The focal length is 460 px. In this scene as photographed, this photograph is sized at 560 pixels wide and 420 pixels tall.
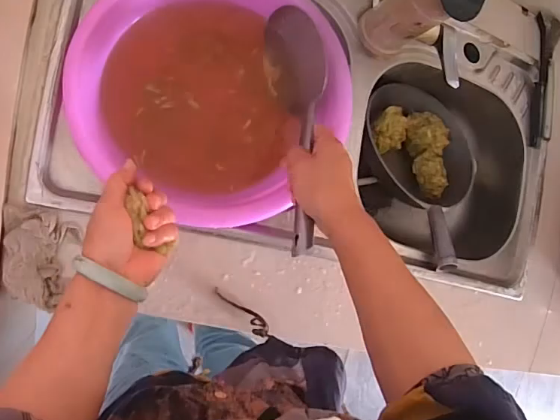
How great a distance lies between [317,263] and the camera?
577 millimetres

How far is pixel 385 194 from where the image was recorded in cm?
70.8

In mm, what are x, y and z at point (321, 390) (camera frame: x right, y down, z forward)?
(46, 171, 425)

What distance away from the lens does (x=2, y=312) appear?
1.584 feet

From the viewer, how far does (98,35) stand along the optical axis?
0.506 m

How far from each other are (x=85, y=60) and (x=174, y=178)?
0.192m

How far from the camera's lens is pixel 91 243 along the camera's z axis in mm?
385

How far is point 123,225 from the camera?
39.8cm

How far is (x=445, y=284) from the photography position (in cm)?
61.0

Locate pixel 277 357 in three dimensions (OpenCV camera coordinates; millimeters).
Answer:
(1, 165, 508)

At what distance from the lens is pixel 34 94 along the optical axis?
492mm

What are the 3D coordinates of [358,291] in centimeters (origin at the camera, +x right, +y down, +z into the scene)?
(7.4, 7.2, 41.7)

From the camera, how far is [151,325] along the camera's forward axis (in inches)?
33.11
